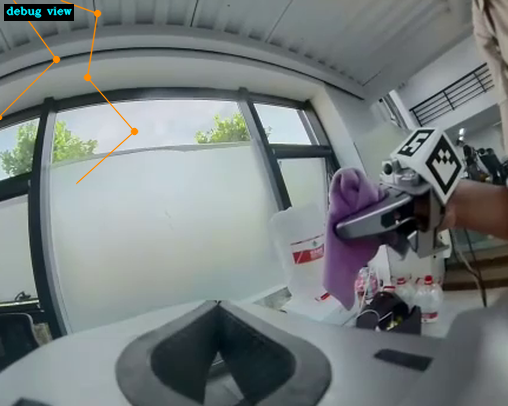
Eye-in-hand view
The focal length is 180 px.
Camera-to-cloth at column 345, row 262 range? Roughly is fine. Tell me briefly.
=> About 0.2 meters.
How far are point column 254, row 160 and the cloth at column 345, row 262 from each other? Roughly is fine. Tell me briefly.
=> Around 1.4 meters.
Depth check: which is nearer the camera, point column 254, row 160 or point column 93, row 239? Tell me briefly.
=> Point column 93, row 239 is nearer the lens.
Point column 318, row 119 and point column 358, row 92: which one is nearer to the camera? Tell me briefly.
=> Point column 318, row 119 is closer to the camera.
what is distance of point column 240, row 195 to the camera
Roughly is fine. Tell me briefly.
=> That's 1.4 meters.
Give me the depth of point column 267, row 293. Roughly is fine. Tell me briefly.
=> Close to 1.3 meters.
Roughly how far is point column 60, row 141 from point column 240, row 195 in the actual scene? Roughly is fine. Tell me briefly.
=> Looks like 1.5 meters.
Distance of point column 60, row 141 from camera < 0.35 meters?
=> No.
